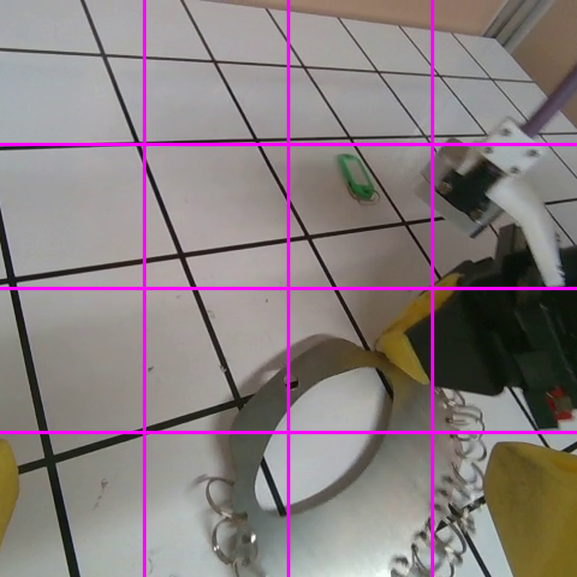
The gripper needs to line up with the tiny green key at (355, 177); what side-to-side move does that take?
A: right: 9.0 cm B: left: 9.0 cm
A

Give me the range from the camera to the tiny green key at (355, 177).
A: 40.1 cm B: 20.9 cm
A

